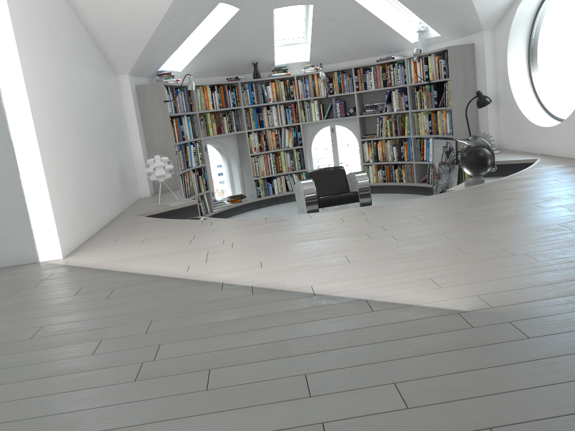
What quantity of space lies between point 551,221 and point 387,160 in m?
5.05

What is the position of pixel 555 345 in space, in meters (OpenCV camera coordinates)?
(0.85, 0.46, 1.58)

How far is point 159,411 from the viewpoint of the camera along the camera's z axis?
151cm

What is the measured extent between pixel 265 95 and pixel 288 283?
5903 mm

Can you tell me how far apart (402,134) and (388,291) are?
5.81 m

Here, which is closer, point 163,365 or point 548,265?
point 163,365

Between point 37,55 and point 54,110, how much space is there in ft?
1.35

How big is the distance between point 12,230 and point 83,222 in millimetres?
642

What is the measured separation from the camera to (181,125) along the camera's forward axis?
6836mm

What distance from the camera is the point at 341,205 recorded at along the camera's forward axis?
6023 millimetres

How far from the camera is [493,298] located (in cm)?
199

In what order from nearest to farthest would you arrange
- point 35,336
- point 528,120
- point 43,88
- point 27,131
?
point 35,336
point 27,131
point 43,88
point 528,120

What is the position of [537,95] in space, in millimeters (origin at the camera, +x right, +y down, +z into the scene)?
(2938, -1242, 5860)

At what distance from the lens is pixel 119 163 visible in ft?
17.8

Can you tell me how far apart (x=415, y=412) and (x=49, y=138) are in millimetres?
3246

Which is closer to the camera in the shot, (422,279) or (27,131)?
(422,279)

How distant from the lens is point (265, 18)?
7.09m

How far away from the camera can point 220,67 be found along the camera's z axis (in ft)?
25.2

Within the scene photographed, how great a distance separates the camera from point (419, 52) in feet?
22.1

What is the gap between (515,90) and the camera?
5.91 meters

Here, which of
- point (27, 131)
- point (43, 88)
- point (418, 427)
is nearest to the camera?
point (418, 427)

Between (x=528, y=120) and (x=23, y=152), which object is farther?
(x=528, y=120)

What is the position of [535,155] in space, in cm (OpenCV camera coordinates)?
(270, -49, 542)
